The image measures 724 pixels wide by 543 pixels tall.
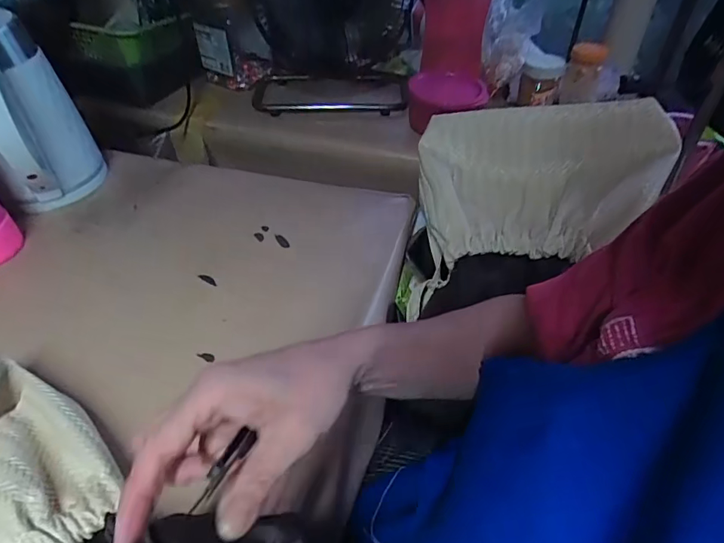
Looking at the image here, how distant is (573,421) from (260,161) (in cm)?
72.8

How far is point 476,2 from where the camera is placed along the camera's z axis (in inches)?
33.86

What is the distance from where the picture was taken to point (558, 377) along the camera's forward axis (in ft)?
0.793

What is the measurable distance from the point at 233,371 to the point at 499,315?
0.222 metres

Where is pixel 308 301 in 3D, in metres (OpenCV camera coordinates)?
(-0.060, 0.034, 0.528)

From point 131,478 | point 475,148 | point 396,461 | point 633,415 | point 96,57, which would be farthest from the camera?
point 96,57

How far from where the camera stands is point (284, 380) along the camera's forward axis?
9.80 inches

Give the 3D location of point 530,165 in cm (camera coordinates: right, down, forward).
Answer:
(22.0, -13.8, 61.4)

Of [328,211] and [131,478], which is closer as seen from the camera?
[131,478]

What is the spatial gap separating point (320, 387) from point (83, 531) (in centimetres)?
19.4

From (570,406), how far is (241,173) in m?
0.564

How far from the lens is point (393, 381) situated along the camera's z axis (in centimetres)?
31.7

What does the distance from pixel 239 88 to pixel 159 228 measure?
467 millimetres

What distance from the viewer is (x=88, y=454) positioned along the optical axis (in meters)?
0.341

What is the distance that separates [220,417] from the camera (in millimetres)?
245

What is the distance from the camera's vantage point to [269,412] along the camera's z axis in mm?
242

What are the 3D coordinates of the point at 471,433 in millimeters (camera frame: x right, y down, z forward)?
(64, 95, 276)

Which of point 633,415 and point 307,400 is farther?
point 307,400

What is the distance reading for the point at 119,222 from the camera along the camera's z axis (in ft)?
1.943

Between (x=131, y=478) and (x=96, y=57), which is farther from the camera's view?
(x=96, y=57)

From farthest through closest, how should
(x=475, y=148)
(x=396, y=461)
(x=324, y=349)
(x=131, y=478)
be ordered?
(x=475, y=148)
(x=396, y=461)
(x=324, y=349)
(x=131, y=478)

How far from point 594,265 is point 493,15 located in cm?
74.1

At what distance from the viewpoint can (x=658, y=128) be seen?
53.8 centimetres
